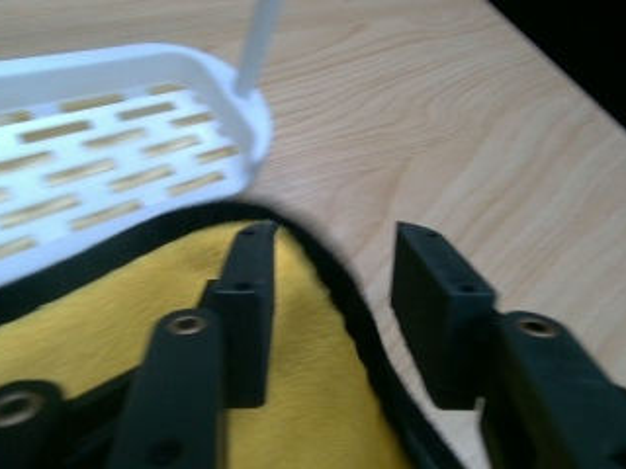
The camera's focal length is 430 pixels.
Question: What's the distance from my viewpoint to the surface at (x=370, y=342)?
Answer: Estimated at 14.3 cm.

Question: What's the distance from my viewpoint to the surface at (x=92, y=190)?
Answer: Estimated at 12.9 cm.

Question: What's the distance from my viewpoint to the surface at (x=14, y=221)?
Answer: Estimated at 11.5 cm.

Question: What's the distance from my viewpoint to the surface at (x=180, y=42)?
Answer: Estimated at 19.8 cm.

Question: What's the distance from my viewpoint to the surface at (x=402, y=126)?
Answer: Estimated at 22.6 cm.

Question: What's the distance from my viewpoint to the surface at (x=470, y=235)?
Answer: Estimated at 20.1 cm.

